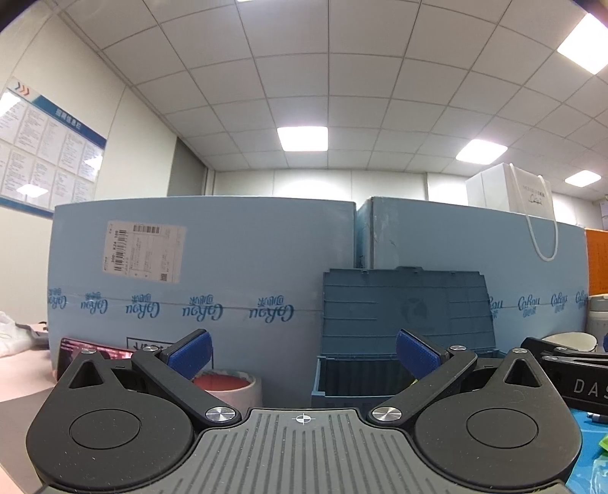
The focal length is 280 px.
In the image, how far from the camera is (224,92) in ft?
7.457

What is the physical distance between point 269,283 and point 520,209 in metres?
0.396

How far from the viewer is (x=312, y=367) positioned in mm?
331

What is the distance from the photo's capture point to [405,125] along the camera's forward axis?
2782 mm

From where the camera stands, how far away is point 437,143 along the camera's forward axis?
3.071 metres

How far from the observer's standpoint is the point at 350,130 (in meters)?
3.007

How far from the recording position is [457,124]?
100.55 inches

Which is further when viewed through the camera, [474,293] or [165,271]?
[165,271]

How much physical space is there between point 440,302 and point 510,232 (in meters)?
0.172

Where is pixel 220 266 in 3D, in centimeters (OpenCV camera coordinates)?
(-10.3, 0.4, 33.5)

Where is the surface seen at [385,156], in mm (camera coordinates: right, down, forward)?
(1108, -1464, 3627)

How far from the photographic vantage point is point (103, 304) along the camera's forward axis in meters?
0.318

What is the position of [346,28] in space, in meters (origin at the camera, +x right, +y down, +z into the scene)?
(0.295, -1.650, 1.481)

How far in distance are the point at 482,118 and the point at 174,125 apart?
346.3 cm

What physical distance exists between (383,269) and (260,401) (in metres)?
0.202

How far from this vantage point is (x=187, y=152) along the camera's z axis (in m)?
3.360

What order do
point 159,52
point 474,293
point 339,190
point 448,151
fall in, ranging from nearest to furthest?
point 474,293 < point 159,52 < point 448,151 < point 339,190

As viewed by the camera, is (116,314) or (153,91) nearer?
(116,314)

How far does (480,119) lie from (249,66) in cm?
240.6

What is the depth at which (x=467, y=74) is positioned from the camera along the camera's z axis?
5.654 feet

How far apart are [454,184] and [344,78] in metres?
2.732

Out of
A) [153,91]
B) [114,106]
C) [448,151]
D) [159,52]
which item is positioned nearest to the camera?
[159,52]

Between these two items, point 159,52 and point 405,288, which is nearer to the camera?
point 405,288
